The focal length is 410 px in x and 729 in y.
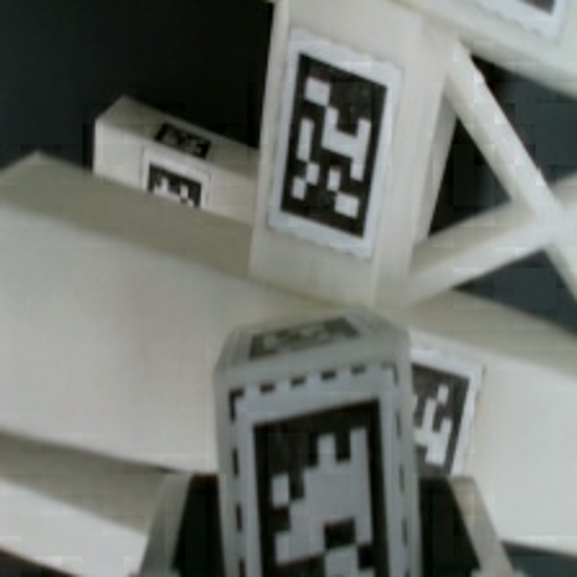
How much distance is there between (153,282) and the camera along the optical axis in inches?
3.62

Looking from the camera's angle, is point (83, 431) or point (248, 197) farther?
point (248, 197)

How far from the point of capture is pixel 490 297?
0.202m

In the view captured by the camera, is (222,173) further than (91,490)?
Yes

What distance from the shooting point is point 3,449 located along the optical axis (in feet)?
0.374

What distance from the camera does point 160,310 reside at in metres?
0.093

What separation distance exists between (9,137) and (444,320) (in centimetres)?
18.7

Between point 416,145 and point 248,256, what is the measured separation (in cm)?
4.3

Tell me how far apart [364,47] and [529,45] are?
0.124 ft

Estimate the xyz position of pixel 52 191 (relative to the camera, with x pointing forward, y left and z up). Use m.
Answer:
(0.097, 0.057, 0.012)

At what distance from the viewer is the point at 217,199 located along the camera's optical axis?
6.27 inches

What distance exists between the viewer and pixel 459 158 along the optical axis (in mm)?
190

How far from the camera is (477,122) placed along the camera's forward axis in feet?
0.330

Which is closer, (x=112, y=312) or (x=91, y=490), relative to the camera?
(x=112, y=312)

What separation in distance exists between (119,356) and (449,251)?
0.275 feet

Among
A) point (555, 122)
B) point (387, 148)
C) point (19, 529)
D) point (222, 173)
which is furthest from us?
point (555, 122)

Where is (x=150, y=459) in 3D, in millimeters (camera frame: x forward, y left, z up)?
(99, 34, -24)

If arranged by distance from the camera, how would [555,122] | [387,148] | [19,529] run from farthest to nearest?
[555,122]
[19,529]
[387,148]

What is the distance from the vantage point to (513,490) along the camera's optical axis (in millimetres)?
110

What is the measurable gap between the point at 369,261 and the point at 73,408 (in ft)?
0.235

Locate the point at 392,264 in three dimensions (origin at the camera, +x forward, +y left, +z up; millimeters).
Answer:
(103, -25, 3)

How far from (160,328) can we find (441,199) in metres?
0.144

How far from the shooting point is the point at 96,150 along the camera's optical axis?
0.152m
